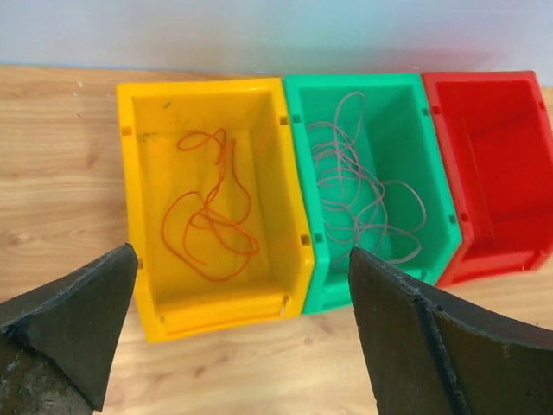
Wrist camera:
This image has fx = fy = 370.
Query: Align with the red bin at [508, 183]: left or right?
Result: right
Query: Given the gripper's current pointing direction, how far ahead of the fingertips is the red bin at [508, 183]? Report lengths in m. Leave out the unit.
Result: 0.167
